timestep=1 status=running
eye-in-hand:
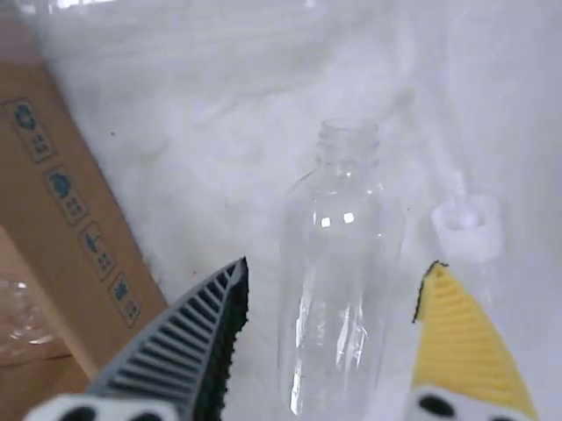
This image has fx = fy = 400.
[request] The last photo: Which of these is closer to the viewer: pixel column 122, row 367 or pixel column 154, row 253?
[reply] Pixel column 122, row 367.
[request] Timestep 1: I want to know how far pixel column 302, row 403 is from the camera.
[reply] 211 mm.
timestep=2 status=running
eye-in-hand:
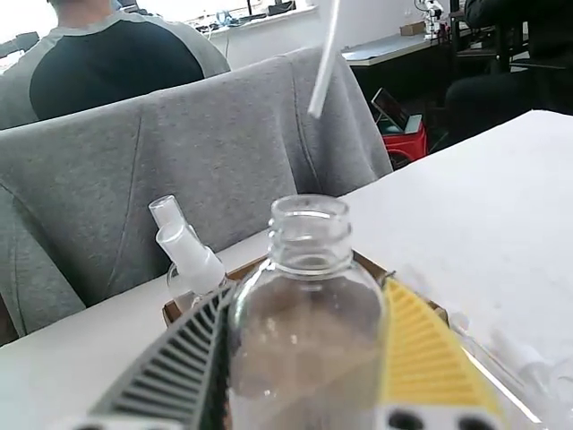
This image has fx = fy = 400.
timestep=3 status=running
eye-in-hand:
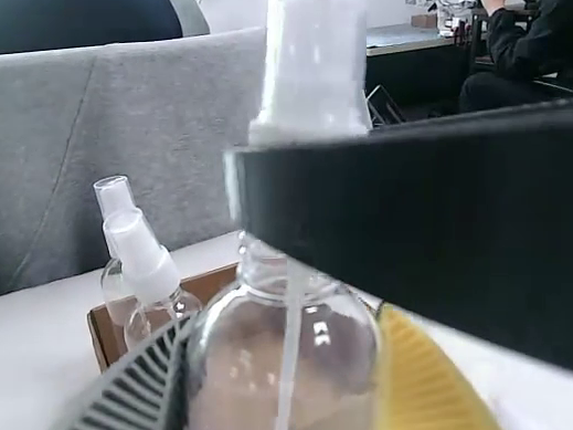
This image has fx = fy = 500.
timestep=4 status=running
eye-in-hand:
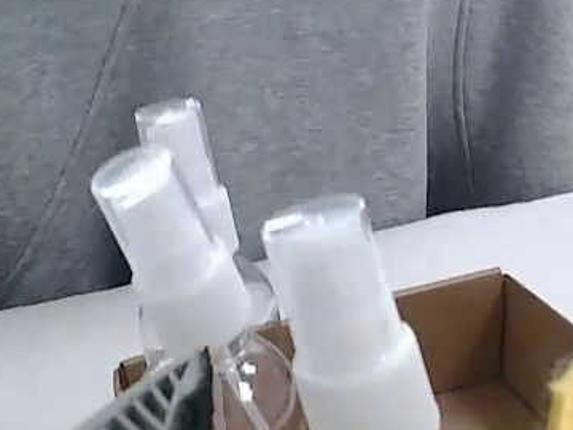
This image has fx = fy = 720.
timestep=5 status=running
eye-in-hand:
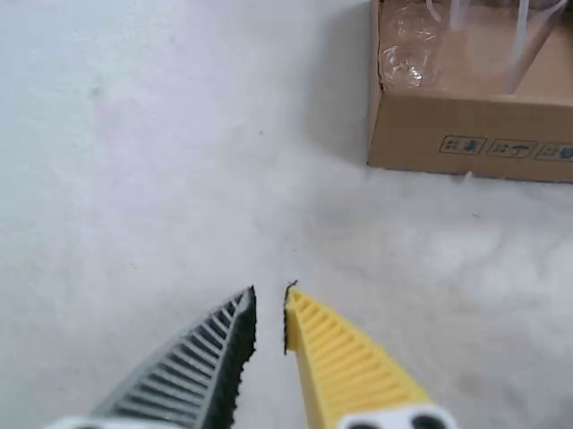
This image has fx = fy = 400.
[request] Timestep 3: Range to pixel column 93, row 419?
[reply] 81 mm.
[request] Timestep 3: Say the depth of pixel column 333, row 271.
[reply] 70 mm.
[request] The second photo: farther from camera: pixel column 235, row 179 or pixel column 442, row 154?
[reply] Pixel column 442, row 154.
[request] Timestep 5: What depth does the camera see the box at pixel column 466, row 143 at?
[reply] 195 mm.
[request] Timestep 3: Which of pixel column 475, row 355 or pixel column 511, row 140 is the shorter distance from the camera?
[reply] Pixel column 511, row 140.
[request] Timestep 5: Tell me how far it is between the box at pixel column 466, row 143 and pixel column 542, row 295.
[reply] 77 mm.
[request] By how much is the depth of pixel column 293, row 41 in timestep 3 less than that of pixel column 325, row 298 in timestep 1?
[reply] 97 mm.
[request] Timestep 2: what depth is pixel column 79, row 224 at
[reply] 463 mm.
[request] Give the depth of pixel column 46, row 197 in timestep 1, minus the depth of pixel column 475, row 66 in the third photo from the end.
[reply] -2156 mm.
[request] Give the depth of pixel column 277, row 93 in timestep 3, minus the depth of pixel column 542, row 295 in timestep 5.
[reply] -92 mm.
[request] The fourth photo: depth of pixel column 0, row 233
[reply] 427 mm.
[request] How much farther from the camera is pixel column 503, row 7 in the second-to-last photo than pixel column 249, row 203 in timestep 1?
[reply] 318 mm.
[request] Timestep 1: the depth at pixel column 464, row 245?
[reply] 162 mm.
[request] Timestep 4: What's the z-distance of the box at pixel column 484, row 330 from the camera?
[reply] 296 mm.
